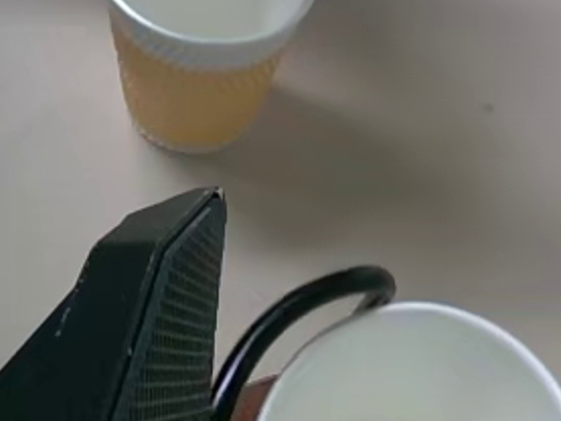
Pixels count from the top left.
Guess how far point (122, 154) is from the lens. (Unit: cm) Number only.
32.3
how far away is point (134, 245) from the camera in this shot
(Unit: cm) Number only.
8.1
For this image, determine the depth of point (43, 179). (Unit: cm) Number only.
31.3
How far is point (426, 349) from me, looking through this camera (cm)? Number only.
20.5
